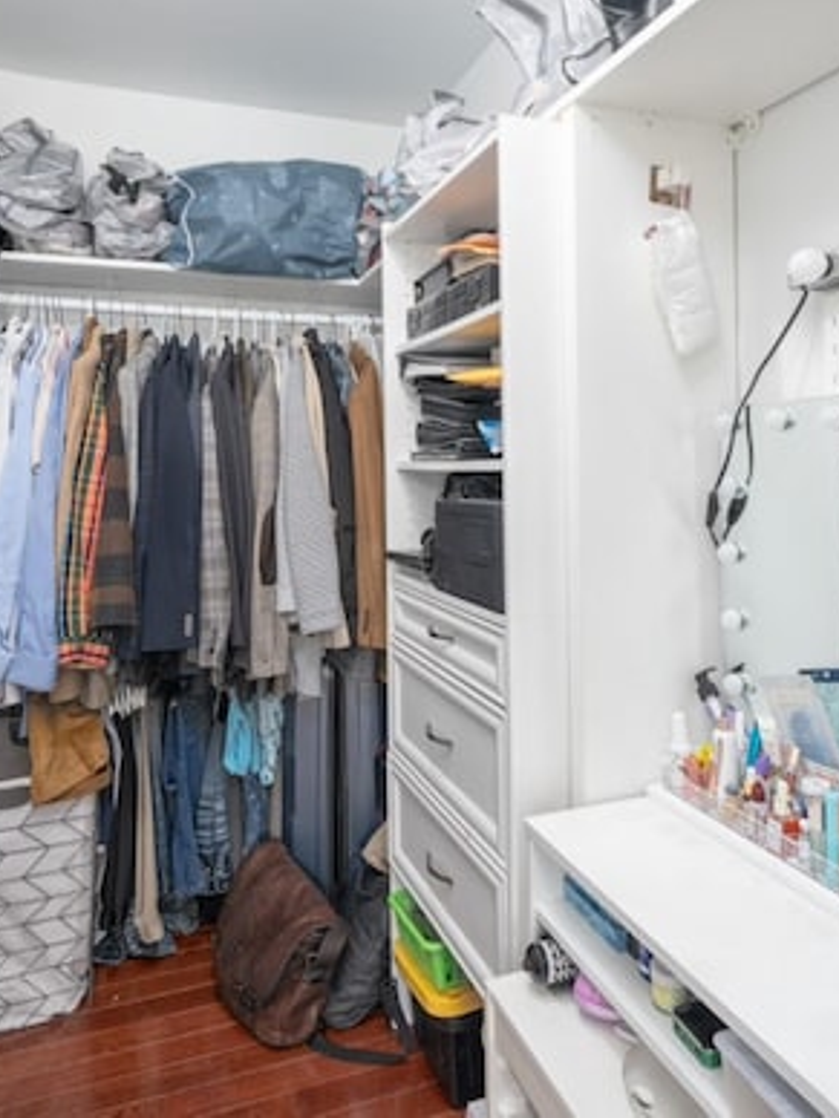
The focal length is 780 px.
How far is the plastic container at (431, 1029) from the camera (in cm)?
153.8
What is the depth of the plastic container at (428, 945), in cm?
164.8
